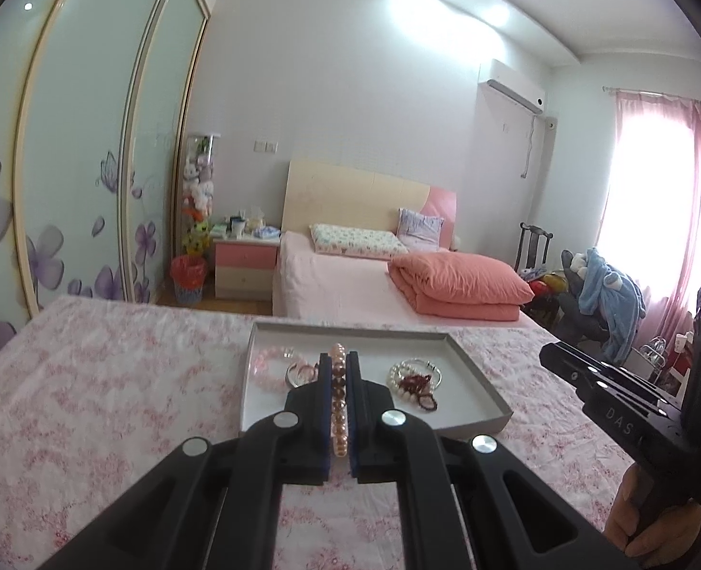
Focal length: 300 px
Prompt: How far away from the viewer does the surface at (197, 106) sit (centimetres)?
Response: 172.9 centimetres.

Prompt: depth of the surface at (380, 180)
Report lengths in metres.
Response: 2.278 metres.

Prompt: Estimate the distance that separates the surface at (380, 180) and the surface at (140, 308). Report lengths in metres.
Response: 2.141 metres.

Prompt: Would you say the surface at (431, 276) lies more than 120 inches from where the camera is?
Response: No.

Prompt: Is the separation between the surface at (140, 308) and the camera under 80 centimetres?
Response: Yes.

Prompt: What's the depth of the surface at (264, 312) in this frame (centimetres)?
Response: 195.6 centimetres.

